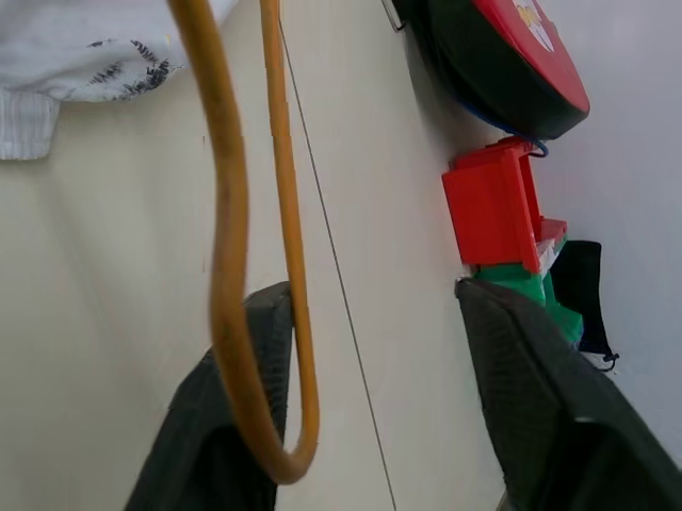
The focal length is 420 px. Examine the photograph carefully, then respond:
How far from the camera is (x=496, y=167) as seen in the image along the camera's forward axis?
1.308 feet

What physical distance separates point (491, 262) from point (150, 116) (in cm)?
36.0

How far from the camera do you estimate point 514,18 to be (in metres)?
0.340

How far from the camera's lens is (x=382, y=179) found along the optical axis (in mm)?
341

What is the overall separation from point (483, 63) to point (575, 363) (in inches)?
13.22

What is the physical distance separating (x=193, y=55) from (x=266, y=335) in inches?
1.87

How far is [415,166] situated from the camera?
387 mm

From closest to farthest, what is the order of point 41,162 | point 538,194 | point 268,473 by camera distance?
1. point 268,473
2. point 41,162
3. point 538,194

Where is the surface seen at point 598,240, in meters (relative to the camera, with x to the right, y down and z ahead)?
(0.348, -0.022, 0.554)

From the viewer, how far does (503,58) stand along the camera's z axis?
0.330m

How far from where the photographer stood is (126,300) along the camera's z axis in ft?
0.562

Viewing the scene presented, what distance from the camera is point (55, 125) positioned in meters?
0.153

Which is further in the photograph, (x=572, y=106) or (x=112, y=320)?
(x=572, y=106)

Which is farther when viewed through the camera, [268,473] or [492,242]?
[492,242]

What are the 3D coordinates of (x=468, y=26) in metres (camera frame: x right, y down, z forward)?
(0.105, -0.184, 0.332)

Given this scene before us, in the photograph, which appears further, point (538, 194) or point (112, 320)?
point (538, 194)

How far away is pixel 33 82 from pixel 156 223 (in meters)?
0.066

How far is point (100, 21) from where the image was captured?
0.148m

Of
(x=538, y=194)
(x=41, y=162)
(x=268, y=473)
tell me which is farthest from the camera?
(x=538, y=194)

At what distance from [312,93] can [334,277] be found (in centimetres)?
12.3

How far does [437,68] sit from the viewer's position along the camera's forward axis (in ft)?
1.272

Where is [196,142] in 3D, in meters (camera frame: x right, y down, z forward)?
(-0.067, -0.055, 0.201)

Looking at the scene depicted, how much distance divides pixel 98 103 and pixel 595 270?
0.599 m
